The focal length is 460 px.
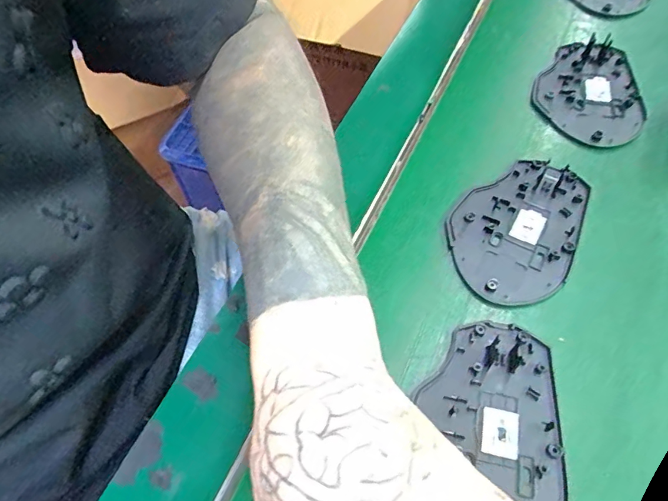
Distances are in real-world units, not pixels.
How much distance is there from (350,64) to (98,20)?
0.56 m

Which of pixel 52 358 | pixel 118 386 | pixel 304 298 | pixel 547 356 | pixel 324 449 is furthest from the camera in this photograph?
pixel 118 386

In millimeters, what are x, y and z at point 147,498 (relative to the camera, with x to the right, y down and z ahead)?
(-87, 116, 215)

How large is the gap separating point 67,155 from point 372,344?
168mm

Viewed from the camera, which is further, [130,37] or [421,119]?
[421,119]

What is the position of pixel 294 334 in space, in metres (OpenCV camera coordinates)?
(-0.016, 0.034, 0.189)

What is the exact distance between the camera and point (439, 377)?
9.54 inches

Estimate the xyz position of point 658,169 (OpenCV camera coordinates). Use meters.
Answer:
(0.223, -0.056, 0.322)

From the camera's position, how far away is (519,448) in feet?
0.73

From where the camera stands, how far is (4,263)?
0.18 m

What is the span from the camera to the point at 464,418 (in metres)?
0.23

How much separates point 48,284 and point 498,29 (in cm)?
43.5

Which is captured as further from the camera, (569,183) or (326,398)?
(569,183)

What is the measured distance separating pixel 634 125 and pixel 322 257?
0.27 metres

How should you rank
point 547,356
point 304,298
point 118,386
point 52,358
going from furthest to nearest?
point 118,386 → point 547,356 → point 52,358 → point 304,298

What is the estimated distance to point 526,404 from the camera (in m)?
0.23

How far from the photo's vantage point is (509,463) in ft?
0.72

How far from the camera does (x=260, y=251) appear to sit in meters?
0.21

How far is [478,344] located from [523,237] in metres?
0.08

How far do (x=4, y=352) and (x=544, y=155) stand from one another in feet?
1.08

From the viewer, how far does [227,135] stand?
24.5 centimetres

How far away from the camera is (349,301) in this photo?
0.20 meters

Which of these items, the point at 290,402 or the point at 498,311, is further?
the point at 498,311
